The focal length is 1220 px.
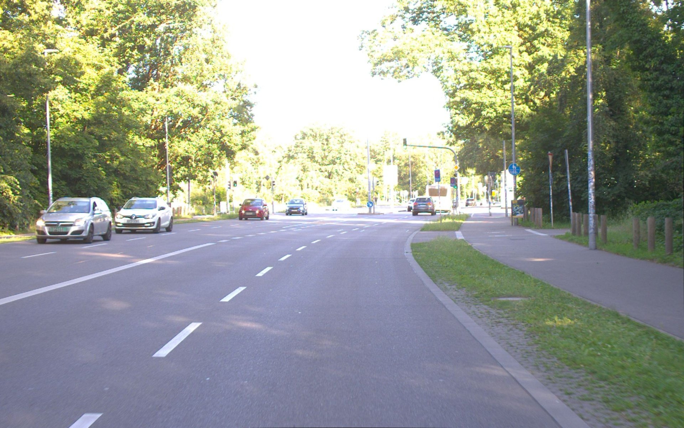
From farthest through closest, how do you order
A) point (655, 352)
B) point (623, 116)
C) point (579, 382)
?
point (623, 116)
point (655, 352)
point (579, 382)

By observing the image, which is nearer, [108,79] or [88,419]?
[88,419]

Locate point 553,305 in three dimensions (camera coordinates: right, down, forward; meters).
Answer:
(2.84, 1.26, 16.22)

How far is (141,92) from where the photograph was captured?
79088mm

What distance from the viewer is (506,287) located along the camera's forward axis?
760 inches

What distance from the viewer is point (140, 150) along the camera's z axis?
7673 cm

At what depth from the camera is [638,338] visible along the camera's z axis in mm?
12700

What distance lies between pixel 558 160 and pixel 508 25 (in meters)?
18.2

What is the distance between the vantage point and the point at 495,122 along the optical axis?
73397mm

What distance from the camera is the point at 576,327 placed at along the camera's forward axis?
13.7 m

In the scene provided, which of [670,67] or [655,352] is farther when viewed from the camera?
[670,67]

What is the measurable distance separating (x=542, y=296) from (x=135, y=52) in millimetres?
63564

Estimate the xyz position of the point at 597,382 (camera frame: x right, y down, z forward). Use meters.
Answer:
(2.10, 1.40, 9.95)

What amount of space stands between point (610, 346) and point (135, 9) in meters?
68.5

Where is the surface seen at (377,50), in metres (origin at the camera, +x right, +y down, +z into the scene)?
(2.23, -9.43, 72.76)

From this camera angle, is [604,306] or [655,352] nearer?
[655,352]

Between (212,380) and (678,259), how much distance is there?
17765 mm

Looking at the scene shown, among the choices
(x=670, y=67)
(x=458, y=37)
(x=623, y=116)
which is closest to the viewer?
(x=670, y=67)

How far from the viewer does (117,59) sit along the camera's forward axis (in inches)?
2921

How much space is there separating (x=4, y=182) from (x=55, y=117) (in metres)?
17.9

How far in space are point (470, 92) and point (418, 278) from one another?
50.9m

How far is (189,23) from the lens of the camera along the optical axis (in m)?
76.9

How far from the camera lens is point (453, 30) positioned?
79.3m
